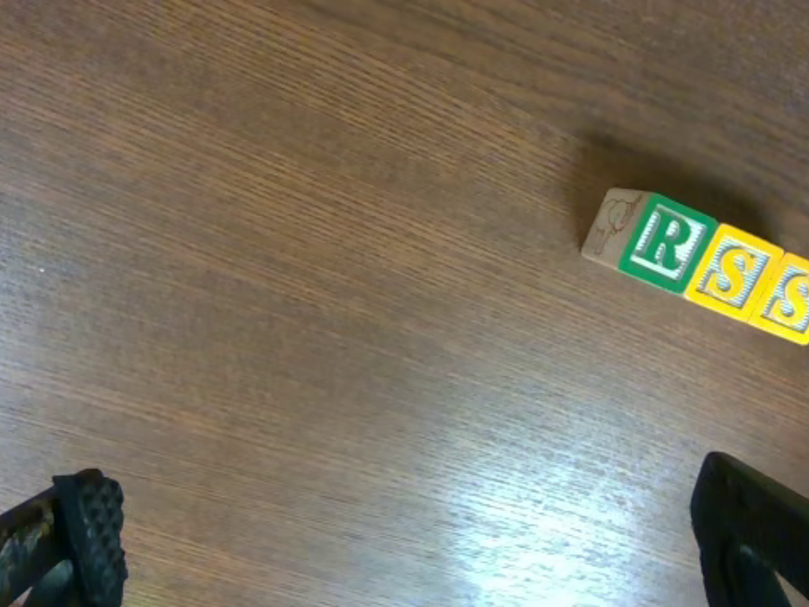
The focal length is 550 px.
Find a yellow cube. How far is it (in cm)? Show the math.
Pixel: (739, 262)
Endpoints: (715, 310), (753, 235)
Size in the image = √((753 - 715)² + (310 - 235)²) = 84 px
Actual size ≈ 3.1 cm
Distance from the camera = focal length · actual size / size in the image = 550 · 3.1 / 84 = 20.3 cm
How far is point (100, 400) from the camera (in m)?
0.223
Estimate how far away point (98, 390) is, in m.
0.222
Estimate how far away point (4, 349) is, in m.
0.213
